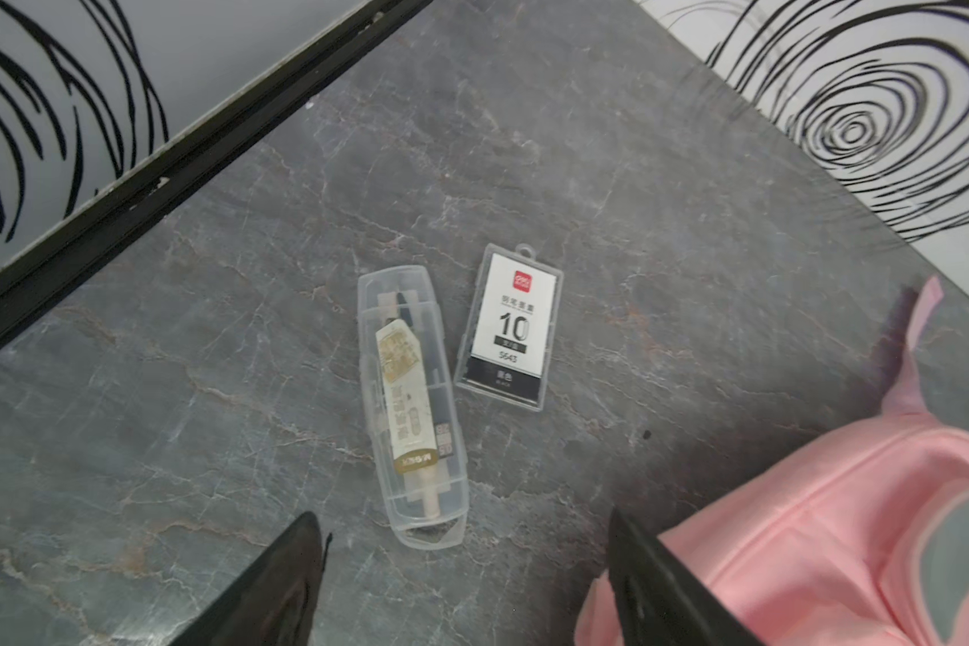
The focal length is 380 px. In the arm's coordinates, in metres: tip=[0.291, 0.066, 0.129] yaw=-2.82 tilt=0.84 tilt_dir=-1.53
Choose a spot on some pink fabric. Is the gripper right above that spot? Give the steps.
Pink fabric: at (788, 547)
Where the gripper would land: (402, 490)
Offset right in the picture: about 0.174 m
Offset up in the picture: about -0.024 m
Picture right, in the arm's axes = (cos(yaw), sin(yaw)) = (cos(-2.82), sin(-2.82)) = (-0.949, -0.316)
Picture up, in the arm's axes = (-sin(yaw), cos(yaw)) = (0.316, -0.949)
Move = offset right * picture right + offset up * picture up = 0.174 * (-0.949, -0.316) + (-0.024) * (0.316, -0.949) = (-0.173, -0.032) m
Target = tip + move = (0.291, 0.066) + (-0.173, -0.032) = (0.118, 0.034) m
Length of the move = sqrt((-0.173)^2 + (-0.032)^2) = 0.176 m
Lined up (within 0.02 m)? 0.176 >= 0.02, so no
